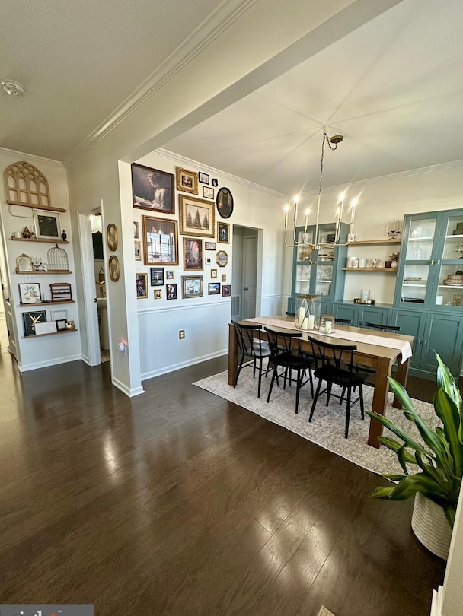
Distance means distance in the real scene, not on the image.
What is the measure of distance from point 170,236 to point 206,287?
38.1 inches

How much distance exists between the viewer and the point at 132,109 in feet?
7.79

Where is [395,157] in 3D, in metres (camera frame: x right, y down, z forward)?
(2.06, -1.89, 3.39)

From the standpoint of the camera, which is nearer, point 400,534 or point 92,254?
point 400,534

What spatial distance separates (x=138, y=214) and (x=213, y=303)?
172cm

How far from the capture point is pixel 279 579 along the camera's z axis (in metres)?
1.26

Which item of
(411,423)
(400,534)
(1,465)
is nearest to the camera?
(400,534)

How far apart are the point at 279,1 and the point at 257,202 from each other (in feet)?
11.4

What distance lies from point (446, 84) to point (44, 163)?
4.47 m

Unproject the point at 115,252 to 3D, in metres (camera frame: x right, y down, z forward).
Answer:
(-1.29, -0.62, 2.97)

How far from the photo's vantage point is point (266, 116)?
2492 mm

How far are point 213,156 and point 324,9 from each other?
8.08 ft

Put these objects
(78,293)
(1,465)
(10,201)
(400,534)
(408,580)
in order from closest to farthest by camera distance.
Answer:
(408,580), (400,534), (1,465), (10,201), (78,293)

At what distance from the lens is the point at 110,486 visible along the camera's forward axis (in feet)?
5.91

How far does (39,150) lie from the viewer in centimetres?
338

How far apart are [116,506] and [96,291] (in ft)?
10.8

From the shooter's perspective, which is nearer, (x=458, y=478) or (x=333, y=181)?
(x=458, y=478)

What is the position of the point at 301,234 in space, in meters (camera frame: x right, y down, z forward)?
(1.26, -1.32, 4.84)

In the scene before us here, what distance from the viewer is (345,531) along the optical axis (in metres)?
1.50

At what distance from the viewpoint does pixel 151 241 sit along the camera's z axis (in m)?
3.42

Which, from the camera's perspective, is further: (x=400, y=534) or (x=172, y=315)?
(x=172, y=315)

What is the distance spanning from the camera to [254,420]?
2.62 meters

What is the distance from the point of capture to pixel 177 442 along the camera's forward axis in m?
2.27
